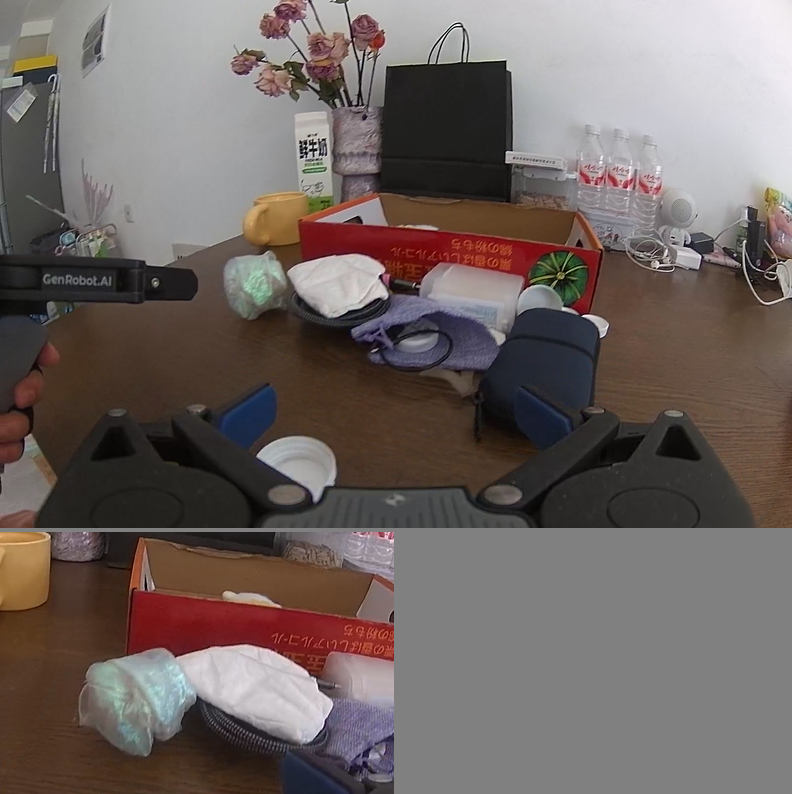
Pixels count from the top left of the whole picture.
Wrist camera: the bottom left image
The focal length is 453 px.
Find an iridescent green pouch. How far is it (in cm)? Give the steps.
Position in the image: (139, 699)
Endpoints: (91, 666), (180, 725)
Size in the image = √((180 − 91)² + (725 − 666)²) = 107 px
True size ≈ 6.3 cm
Distance from the camera = focal length × true size ÷ size in the image = 453 × 6.3 ÷ 107 = 26.7 cm
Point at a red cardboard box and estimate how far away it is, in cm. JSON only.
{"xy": [292, 630], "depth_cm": 35.6}
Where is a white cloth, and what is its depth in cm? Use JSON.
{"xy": [256, 689], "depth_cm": 29.0}
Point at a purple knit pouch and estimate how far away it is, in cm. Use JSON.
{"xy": [377, 733], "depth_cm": 26.0}
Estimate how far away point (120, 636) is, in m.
0.450
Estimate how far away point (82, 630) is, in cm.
45.9
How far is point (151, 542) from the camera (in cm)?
55.8
